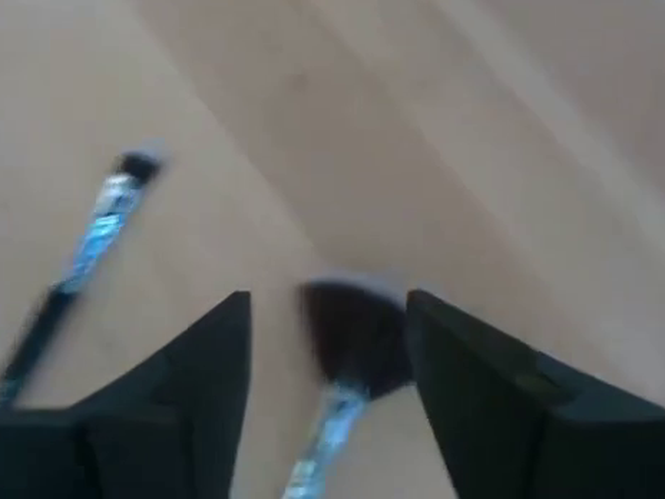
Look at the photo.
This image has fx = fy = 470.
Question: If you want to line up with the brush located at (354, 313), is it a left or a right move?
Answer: right

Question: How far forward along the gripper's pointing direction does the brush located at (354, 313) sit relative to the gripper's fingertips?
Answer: 44 mm

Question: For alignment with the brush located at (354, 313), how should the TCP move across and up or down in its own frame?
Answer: right by 15 mm, down by 22 mm

